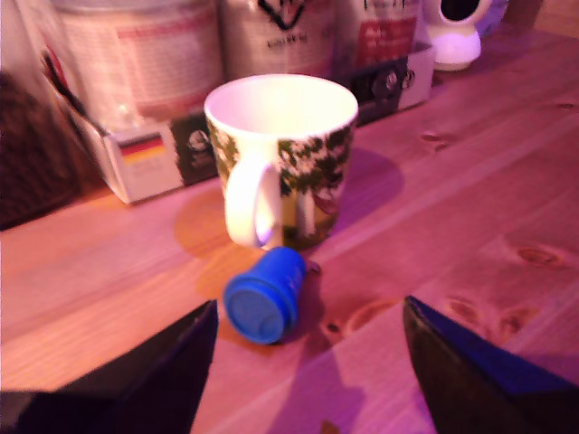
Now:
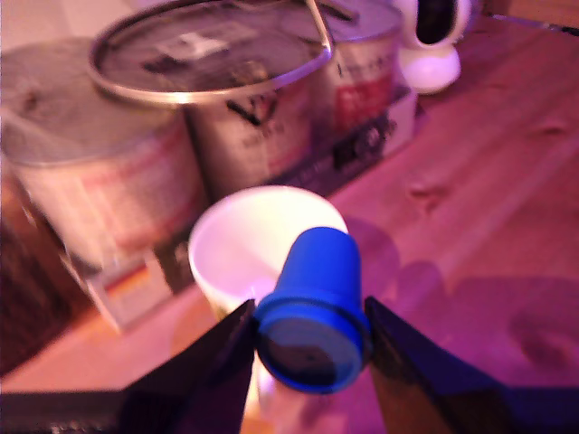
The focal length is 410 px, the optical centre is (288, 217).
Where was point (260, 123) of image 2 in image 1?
[285, 28]
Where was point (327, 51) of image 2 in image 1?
out of view
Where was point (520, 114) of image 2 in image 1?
[536, 91]
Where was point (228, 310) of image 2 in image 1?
[235, 144]
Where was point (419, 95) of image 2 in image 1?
[438, 70]
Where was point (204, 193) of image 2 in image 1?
hidden
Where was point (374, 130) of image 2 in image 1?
[392, 74]
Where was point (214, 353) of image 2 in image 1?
on the gripper
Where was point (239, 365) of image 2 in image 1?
on the gripper
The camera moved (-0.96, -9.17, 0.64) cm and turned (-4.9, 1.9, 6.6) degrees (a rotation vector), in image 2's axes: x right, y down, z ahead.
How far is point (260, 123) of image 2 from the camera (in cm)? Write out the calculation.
Match in image 1: (285, 28)
Lens distortion: small
Without the rotation = (285, 28) rotated by (4.9, -1.9, -6.6) degrees = (246, -14)
Shift in y = -14 - 123 = -137 px
Pixels from centre = -14 - 217 = -231 px
Depth = (focal length * move down - pixels from centre * move ahead) / shift = (410 * (-9.17) - (-231) * 0.64) / (-137) = (-3759.7 - (-147.84)) / (-137) = -3611.86 / (-137) = 26.4 cm
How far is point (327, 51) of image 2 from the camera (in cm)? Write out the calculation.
Match in image 1: out of view, so can't triangulate
Depth by eye: about 26.5 cm
